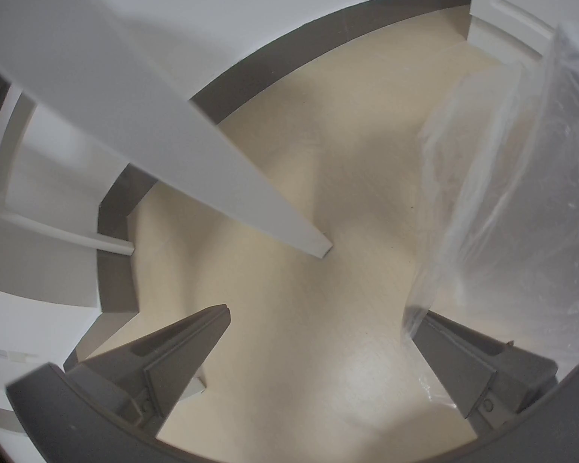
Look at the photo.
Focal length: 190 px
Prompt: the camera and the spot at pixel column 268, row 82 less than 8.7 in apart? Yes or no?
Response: No.

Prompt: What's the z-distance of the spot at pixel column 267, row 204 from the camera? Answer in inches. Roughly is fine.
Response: Approx. 4 in.

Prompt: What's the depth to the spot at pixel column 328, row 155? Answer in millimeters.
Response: Approx. 297 mm.

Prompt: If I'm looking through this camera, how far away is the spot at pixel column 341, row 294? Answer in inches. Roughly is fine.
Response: Approx. 9 in.

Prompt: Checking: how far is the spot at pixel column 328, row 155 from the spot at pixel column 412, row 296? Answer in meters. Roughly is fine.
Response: Approx. 0.24 m.

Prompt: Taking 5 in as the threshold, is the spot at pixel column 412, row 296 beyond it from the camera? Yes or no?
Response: Yes.

